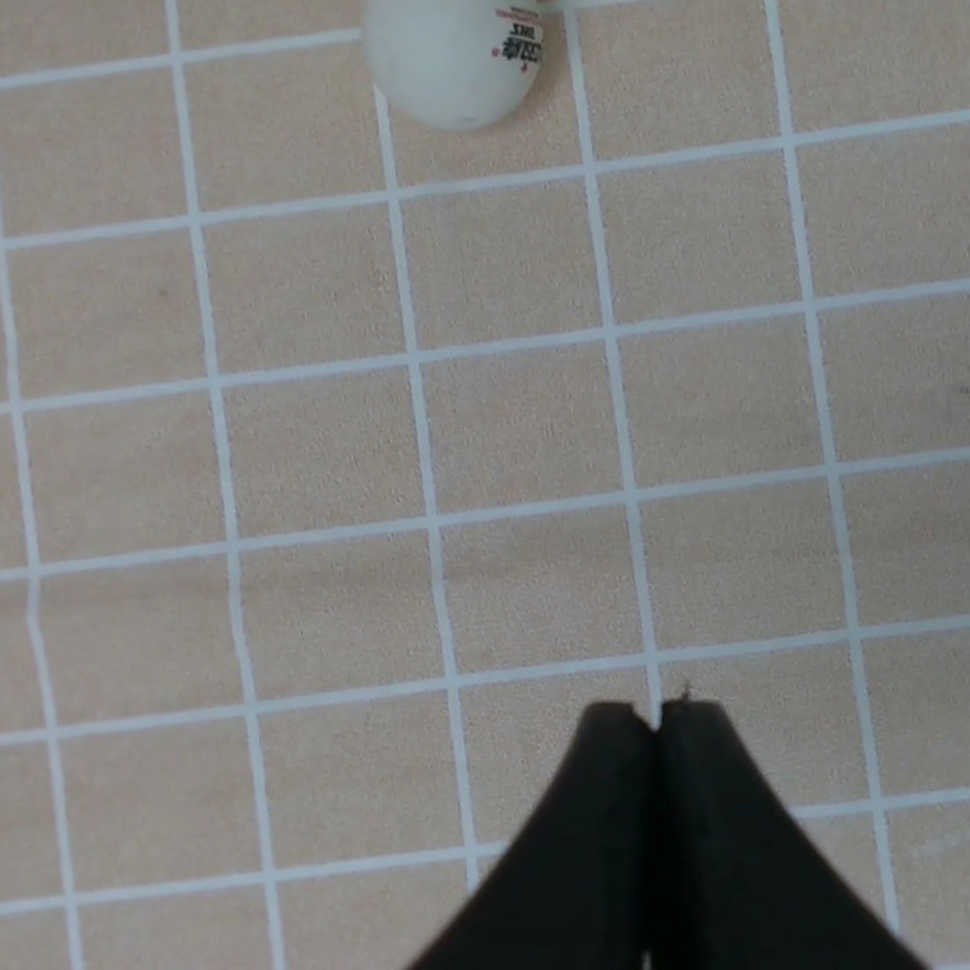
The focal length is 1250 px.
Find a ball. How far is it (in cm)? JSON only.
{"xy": [450, 20], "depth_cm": 26.7}
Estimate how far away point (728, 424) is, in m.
0.296
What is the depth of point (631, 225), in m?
0.300
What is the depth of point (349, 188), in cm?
30.2
